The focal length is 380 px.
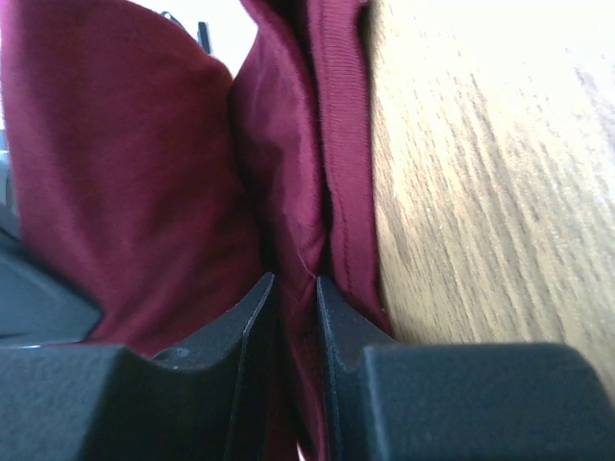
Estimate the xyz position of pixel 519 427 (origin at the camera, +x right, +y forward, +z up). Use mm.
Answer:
(17, 30, -16)

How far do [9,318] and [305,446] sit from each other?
0.369 feet

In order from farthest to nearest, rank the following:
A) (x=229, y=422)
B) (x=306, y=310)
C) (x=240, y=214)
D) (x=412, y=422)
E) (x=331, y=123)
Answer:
(x=240, y=214)
(x=306, y=310)
(x=331, y=123)
(x=229, y=422)
(x=412, y=422)

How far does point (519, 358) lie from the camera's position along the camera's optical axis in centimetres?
3.4

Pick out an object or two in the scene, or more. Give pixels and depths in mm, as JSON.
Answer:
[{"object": "maroon t-shirt", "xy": [125, 163], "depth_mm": 130}]

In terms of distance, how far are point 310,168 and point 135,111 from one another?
69mm

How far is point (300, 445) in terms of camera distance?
0.491 feet

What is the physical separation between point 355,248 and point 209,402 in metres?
0.06

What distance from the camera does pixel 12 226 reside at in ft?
0.43

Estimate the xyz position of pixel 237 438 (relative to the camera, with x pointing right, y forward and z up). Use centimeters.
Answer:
(-1.6, 8.3, -4.5)

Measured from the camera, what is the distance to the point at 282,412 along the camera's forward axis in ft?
0.47

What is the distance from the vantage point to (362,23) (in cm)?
10.0

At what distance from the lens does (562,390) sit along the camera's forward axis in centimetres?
3.2

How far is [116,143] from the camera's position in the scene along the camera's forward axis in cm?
12.9

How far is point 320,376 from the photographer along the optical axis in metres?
0.13

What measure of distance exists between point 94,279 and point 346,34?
4.25 inches

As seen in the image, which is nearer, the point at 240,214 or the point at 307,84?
the point at 307,84

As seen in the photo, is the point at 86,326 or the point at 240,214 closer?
the point at 86,326
